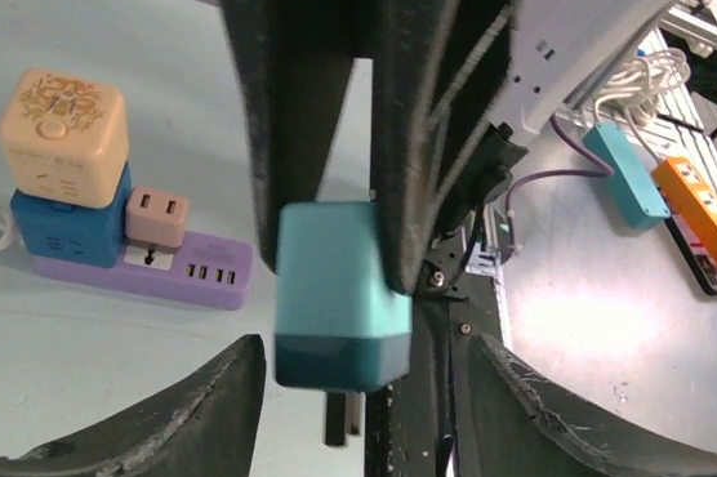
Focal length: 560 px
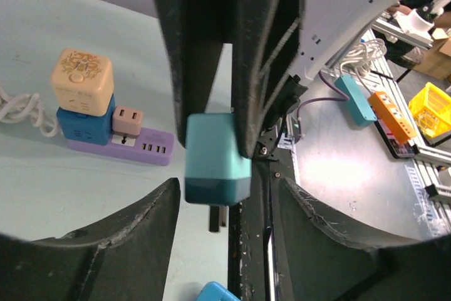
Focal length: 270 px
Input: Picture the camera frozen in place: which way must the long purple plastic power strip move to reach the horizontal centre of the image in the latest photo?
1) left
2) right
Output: 2
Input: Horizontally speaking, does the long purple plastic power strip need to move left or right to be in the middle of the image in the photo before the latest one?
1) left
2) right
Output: 2
